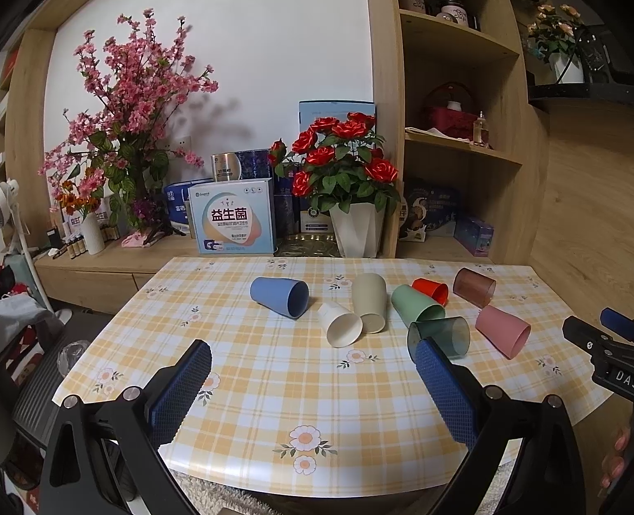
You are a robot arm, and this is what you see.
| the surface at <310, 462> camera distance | 0.23 m |
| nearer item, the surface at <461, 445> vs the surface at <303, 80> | the surface at <461, 445> |
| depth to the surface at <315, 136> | 0.58 m |
